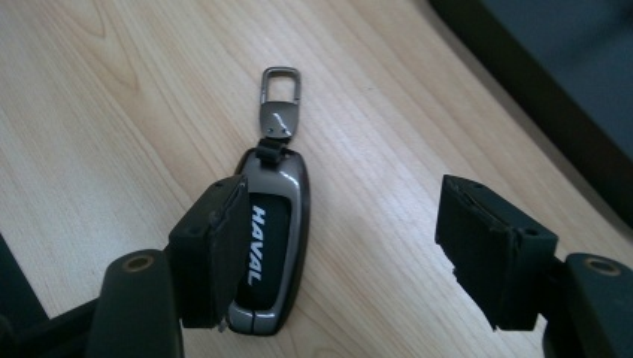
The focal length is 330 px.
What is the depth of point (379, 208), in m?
0.171
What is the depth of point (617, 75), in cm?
18.3
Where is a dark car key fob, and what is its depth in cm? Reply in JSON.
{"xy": [270, 166], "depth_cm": 15.4}
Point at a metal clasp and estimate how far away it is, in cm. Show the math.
Position in the image: (278, 111)
Edges: (262, 105), (297, 105)
Size in pixels = 297 - 262 = 35 px
True size ≈ 1.9 cm
Depth = focal length × true size / size in pixels = 330 × 1.9 / 35 = 17.9 cm
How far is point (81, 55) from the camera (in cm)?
18.4
